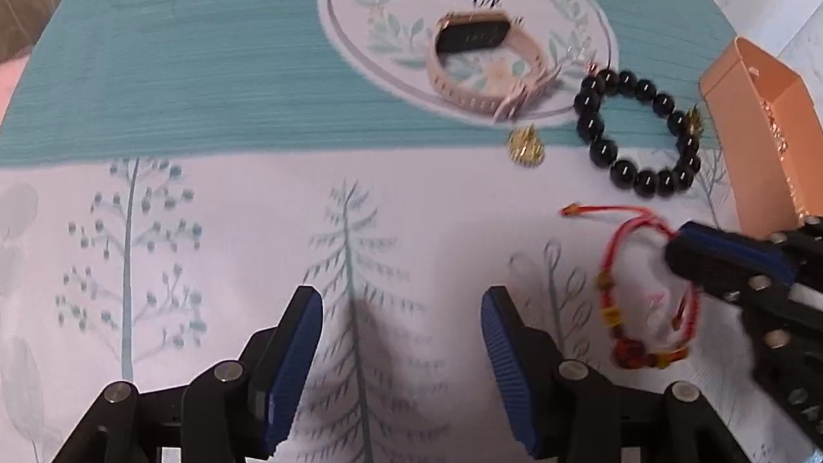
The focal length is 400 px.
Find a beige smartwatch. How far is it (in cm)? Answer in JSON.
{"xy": [461, 30], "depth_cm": 19.5}
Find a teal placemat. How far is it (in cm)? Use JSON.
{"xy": [179, 45], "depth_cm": 19.5}
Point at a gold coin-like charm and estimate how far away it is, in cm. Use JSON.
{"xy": [526, 146], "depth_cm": 18.4}
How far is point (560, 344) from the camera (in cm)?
14.9
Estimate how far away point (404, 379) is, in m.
0.138
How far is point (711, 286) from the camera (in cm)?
11.4
